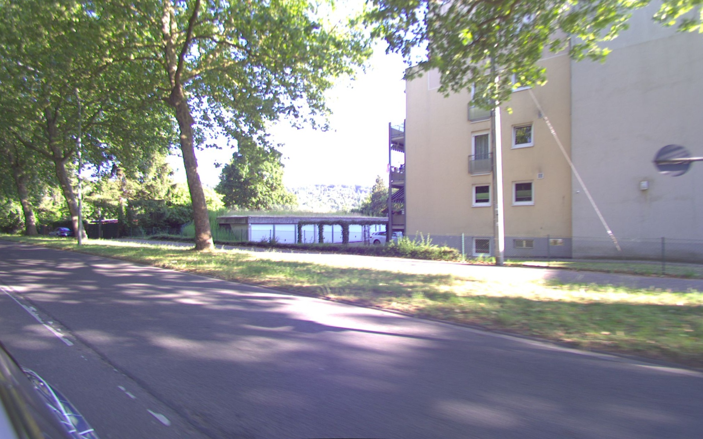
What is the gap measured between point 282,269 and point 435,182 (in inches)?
528

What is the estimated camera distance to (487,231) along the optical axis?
18650 mm

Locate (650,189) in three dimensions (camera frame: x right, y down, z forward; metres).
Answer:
(11.30, -1.05, 13.56)

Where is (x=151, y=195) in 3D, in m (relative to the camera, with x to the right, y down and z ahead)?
(-20.85, -2.33, 39.17)

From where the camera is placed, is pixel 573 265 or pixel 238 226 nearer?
pixel 573 265

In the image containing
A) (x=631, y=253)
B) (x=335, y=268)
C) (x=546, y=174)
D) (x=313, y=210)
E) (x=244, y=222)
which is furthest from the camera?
(x=313, y=210)

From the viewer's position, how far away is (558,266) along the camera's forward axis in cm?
1239

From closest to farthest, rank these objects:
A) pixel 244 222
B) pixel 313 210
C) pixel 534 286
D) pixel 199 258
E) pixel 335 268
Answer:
pixel 534 286, pixel 335 268, pixel 199 258, pixel 244 222, pixel 313 210

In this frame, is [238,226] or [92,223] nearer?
[238,226]

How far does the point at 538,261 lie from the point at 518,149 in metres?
5.86

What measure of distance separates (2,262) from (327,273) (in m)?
13.5

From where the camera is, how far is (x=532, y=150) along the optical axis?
17.3 m

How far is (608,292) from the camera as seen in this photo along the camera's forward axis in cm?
661

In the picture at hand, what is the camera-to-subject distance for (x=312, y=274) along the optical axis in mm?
9535

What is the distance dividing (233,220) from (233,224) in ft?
1.38

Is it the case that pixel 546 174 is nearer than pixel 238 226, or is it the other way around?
pixel 546 174

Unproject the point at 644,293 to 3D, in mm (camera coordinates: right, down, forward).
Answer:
(5290, 1293, 6463)

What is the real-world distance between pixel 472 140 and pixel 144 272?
16.2 m

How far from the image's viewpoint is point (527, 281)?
8314 millimetres

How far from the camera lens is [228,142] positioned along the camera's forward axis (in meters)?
14.1

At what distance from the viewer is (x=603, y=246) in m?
14.5

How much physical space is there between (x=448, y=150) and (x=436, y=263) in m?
8.57

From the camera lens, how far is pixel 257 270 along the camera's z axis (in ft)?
32.2
